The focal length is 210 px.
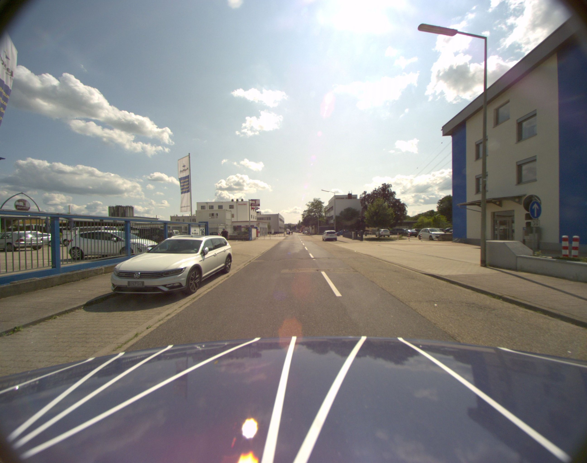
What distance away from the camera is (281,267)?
9.60 metres

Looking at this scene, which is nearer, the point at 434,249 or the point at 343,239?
the point at 434,249

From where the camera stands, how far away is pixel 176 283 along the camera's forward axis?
15.6 feet

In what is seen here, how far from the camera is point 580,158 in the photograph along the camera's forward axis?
11.3m

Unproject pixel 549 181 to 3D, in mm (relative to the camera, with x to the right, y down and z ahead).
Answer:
(15828, -3254, 12781)

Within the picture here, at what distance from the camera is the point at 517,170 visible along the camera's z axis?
14870 millimetres

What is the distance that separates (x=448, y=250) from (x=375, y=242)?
31.3ft

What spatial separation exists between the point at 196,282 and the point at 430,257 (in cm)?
1112

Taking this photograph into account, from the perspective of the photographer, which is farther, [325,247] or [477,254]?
[325,247]

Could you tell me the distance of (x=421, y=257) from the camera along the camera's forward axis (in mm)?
11039

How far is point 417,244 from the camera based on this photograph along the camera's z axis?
60.9 feet

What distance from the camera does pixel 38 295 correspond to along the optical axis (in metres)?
5.16

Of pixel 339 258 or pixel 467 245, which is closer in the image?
pixel 339 258

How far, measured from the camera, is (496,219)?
1706 centimetres

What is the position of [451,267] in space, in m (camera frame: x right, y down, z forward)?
(6.05, 1.31, 7.94)

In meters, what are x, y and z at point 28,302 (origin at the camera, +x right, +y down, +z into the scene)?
(-6.10, 1.57, 4.72)

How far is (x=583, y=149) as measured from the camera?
11150mm

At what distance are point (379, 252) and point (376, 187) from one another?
53.6m

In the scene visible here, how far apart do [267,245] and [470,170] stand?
21.6 meters

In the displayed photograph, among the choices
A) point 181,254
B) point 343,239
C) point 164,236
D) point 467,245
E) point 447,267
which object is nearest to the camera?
point 181,254

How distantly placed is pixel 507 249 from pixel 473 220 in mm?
15287

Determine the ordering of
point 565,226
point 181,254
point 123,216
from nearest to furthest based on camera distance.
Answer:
point 181,254 < point 565,226 < point 123,216

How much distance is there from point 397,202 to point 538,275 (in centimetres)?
5466
